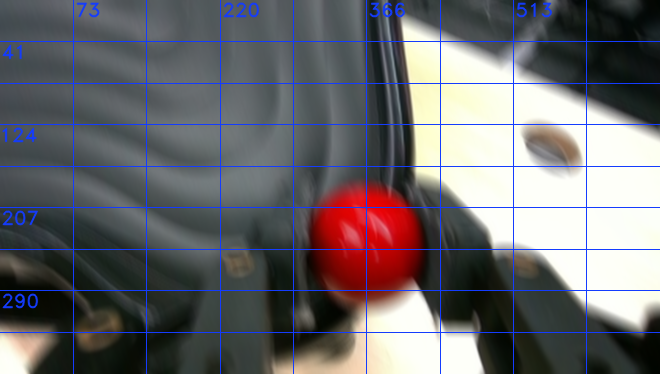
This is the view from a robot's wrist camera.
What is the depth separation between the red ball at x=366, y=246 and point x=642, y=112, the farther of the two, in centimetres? 117.2 centimeters
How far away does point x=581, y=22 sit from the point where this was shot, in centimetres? 157.0 centimeters
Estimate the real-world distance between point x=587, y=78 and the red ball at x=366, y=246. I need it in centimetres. 121.4 centimeters
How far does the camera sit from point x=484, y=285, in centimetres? 7.2 centimeters
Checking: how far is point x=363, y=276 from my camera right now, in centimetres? 8.2 centimeters
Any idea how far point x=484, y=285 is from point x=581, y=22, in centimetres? 204.3 centimeters
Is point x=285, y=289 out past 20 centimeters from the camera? No
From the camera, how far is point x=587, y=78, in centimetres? 98.2 centimeters
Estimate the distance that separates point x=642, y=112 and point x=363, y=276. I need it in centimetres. 167.5 centimeters
